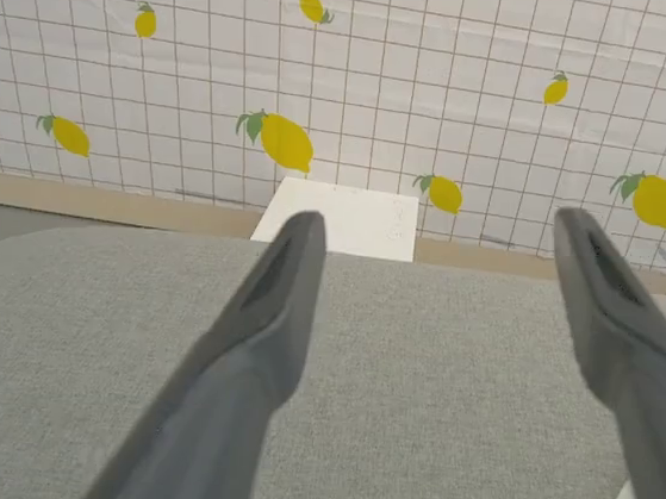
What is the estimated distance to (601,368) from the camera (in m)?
0.079

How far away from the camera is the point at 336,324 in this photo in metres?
0.358

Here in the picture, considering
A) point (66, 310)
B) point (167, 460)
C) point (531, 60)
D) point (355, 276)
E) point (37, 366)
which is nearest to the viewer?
point (167, 460)

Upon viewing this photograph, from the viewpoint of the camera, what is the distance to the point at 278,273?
9.5cm

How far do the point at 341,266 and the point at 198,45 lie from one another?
55.9cm

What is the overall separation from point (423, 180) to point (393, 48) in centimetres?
21.5

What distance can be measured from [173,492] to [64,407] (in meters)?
0.266

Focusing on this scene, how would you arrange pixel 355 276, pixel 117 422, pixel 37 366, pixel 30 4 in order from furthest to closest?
1. pixel 30 4
2. pixel 355 276
3. pixel 37 366
4. pixel 117 422

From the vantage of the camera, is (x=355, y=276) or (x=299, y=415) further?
(x=355, y=276)

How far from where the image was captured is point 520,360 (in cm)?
33.7

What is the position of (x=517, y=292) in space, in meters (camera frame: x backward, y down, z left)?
(-0.399, 0.030, -0.130)

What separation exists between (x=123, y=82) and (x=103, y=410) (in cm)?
70.5

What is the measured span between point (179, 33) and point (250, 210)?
0.978 ft

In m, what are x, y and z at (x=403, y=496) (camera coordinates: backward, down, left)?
(-0.266, 0.108, -0.032)

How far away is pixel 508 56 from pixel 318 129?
0.989ft

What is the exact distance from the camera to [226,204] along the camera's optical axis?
991mm

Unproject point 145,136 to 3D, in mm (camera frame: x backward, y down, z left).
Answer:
(-939, -180, 289)

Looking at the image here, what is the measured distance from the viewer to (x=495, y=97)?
0.803 meters

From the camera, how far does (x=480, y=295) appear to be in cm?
39.3

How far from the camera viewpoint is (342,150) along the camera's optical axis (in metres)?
0.896

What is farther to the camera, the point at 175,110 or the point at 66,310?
the point at 175,110

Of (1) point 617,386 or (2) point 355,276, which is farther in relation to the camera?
(2) point 355,276

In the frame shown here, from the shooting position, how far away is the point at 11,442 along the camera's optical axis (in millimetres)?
290
